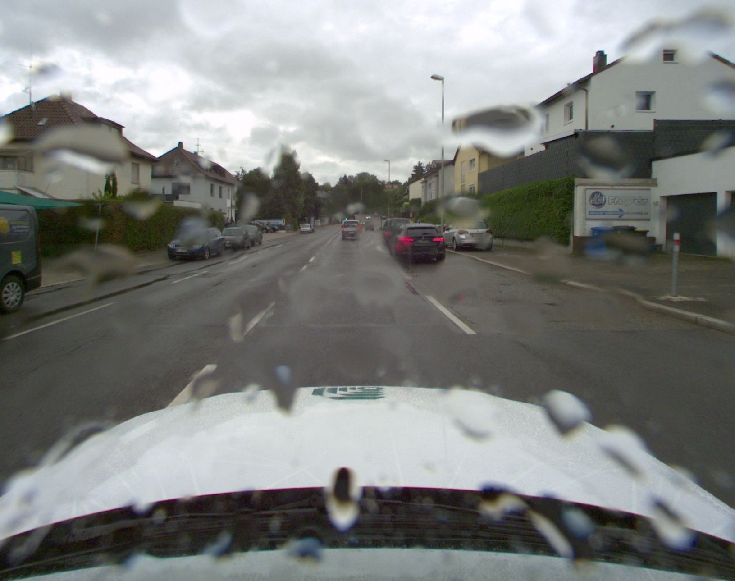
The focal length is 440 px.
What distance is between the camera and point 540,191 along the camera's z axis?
63.5 feet

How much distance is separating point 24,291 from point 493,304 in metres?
8.64

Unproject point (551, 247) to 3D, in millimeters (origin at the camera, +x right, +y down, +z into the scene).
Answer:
(8004, -1911, 19546)

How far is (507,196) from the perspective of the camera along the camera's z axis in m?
23.1

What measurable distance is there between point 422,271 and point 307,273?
3.54m

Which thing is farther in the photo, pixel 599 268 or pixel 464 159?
pixel 464 159

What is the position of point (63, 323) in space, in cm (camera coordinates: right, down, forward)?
(-486, 51, 687)

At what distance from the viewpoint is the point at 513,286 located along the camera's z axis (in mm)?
10352

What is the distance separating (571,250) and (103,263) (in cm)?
1852

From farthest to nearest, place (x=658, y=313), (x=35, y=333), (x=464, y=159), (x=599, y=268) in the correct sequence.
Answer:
(x=464, y=159)
(x=599, y=268)
(x=658, y=313)
(x=35, y=333)

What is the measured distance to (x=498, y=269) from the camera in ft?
44.7

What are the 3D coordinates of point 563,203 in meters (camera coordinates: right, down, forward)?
(7.77, -3.49, 17.58)

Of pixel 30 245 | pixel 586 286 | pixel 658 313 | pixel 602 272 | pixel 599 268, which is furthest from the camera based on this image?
pixel 599 268

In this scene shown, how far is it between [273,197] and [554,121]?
52120mm

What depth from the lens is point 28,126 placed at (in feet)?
82.3

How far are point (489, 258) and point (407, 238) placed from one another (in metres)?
3.72

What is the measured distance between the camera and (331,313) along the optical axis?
759 cm

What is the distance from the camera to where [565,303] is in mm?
8380

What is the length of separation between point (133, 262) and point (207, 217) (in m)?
13.0

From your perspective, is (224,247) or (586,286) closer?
(586,286)

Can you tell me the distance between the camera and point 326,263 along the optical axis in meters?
17.1

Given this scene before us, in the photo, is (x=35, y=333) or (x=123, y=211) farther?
(x=123, y=211)

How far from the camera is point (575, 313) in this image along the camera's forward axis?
293 inches
